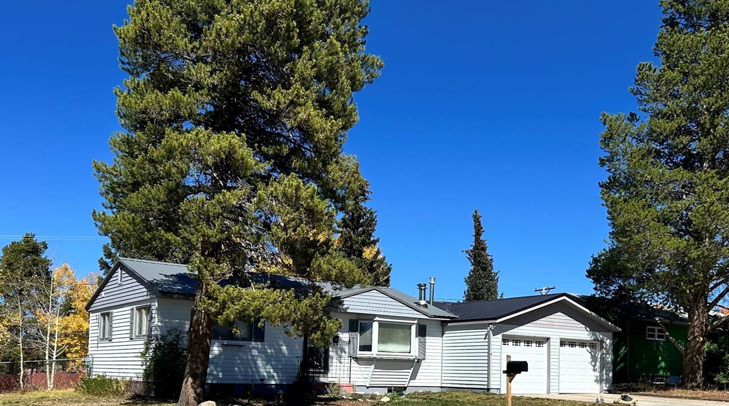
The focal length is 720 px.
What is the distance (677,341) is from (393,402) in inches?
689

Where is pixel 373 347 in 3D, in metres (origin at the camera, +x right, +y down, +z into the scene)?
(0.32, 5.26, 26.12)

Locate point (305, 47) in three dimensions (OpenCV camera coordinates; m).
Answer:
(-1.41, -3.73, 17.30)

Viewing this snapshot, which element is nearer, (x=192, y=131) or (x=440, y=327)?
(x=192, y=131)

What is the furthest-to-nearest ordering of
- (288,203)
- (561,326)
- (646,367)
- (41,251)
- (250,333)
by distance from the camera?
1. (41,251)
2. (646,367)
3. (561,326)
4. (250,333)
5. (288,203)

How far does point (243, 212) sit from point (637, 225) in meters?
16.9

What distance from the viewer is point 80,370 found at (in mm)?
37553

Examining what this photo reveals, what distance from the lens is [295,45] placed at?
674 inches

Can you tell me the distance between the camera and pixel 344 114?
713 inches

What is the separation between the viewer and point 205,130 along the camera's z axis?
1665 centimetres

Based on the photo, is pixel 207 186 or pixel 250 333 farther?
pixel 250 333

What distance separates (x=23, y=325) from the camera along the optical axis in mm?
37673

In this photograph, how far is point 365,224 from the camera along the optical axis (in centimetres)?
4790

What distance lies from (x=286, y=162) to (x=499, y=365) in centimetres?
1291

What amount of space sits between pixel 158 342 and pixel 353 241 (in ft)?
82.1

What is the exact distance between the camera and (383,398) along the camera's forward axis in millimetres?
23818

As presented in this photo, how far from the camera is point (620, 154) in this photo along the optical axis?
96.6ft

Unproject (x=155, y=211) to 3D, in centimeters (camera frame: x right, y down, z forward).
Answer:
(-490, 19, 1677)

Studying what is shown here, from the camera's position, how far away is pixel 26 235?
156 ft

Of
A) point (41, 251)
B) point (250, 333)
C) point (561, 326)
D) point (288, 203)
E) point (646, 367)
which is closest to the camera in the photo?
point (288, 203)

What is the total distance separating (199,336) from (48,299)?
24.4m

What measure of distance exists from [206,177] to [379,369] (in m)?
11.9

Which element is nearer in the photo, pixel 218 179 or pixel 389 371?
pixel 218 179
